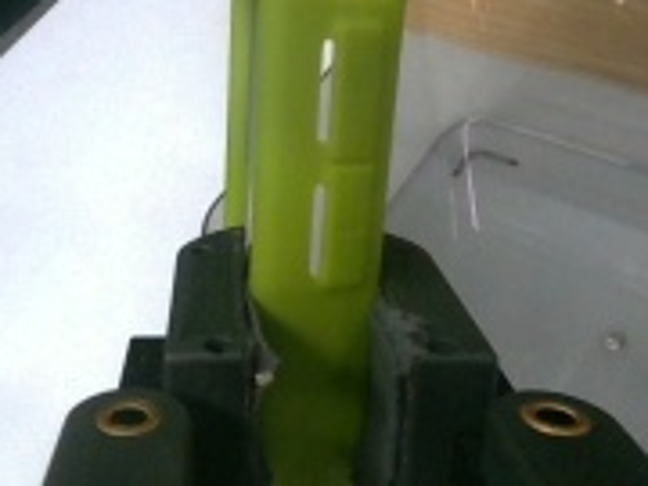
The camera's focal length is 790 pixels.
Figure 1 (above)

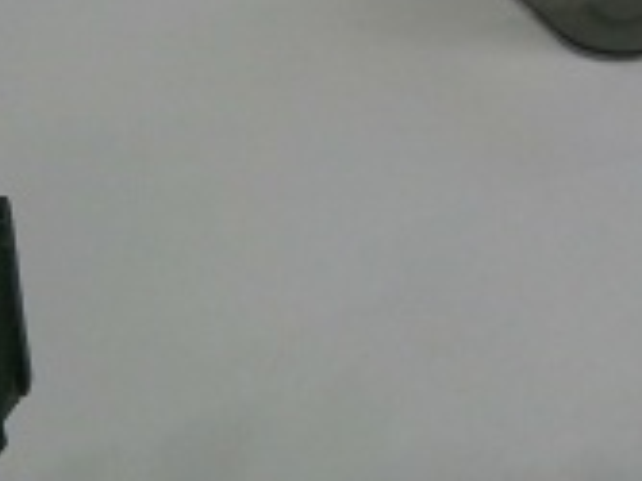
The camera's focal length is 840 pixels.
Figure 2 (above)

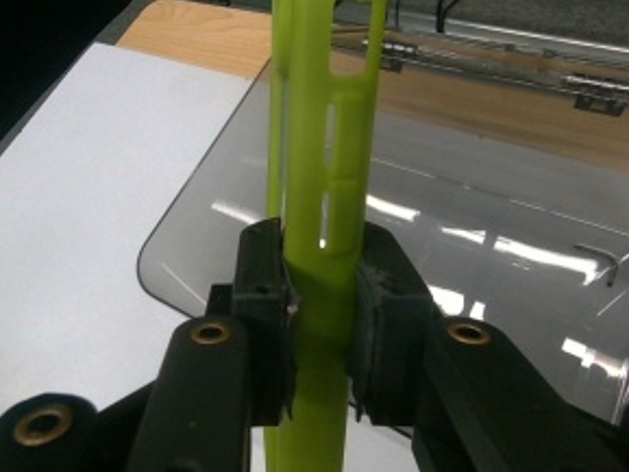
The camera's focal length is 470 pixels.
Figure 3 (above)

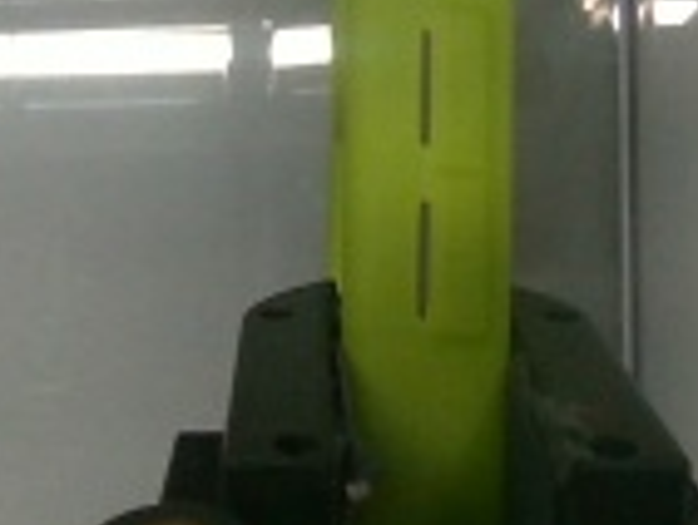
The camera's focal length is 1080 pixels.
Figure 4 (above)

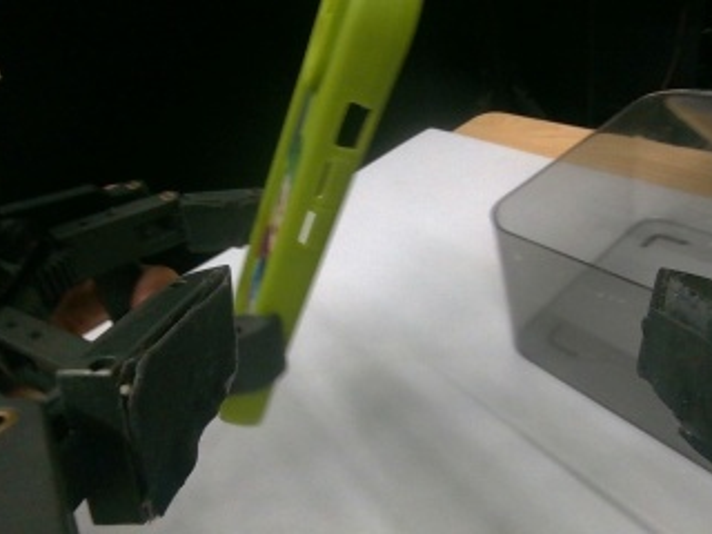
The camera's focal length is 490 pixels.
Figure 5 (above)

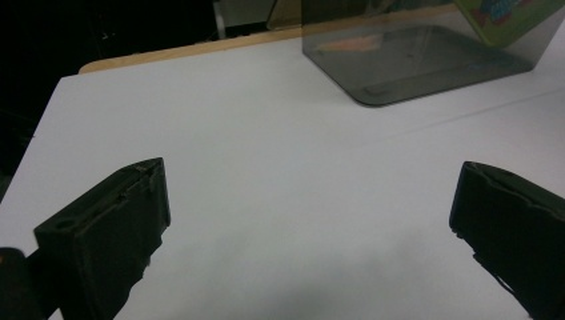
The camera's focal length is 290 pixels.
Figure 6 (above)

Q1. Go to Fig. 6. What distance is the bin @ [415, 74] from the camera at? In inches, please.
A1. 10.2 inches

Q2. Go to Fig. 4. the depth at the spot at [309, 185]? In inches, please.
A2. 6.7 inches

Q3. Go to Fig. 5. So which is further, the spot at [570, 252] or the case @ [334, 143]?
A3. the spot at [570, 252]

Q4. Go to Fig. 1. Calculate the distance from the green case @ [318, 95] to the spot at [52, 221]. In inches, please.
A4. 13.9 inches

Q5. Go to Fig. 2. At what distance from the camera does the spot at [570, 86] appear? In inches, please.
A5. 10.2 inches

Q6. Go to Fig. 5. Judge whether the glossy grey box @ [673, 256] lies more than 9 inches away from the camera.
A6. yep

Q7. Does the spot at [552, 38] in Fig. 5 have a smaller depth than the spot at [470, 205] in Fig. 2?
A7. nope

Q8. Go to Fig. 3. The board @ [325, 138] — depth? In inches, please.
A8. 3.2 inches

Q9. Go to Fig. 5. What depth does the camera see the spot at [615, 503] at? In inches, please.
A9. 8.4 inches

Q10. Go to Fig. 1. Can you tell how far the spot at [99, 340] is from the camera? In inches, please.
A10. 13.9 inches

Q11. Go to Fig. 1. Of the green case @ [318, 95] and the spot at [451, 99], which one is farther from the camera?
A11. the spot at [451, 99]

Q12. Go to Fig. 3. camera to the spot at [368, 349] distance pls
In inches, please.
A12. 3.2 inches

